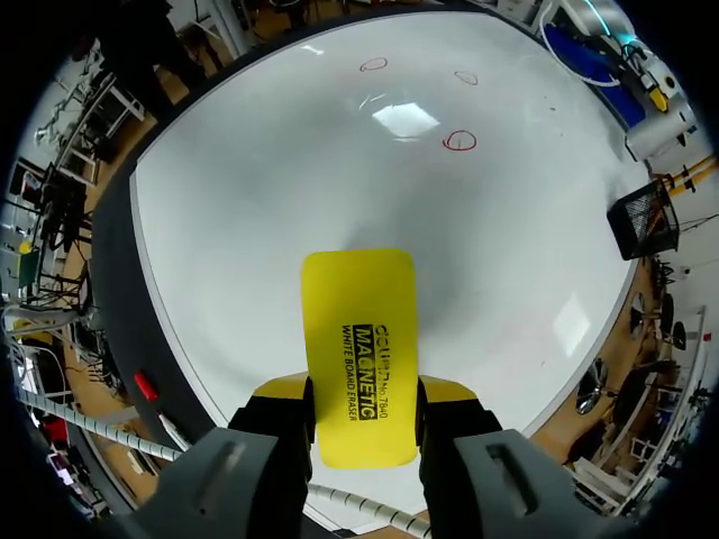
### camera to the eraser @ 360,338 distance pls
It's roughly 3.5 inches from the lens.

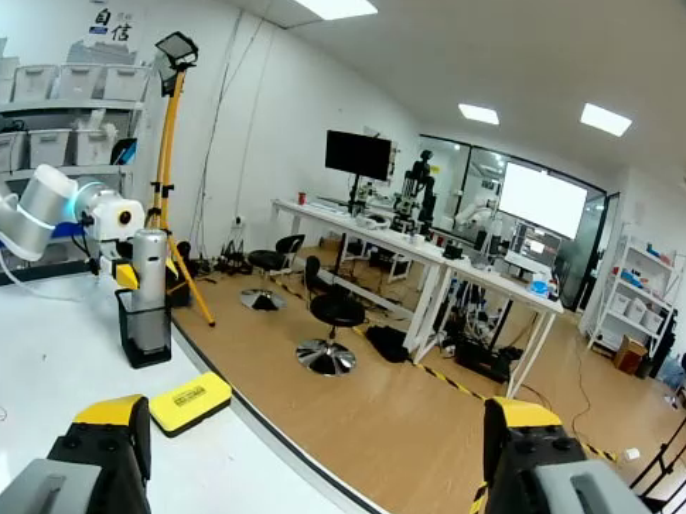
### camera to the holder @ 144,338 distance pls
It's roughly 13.9 inches from the lens.

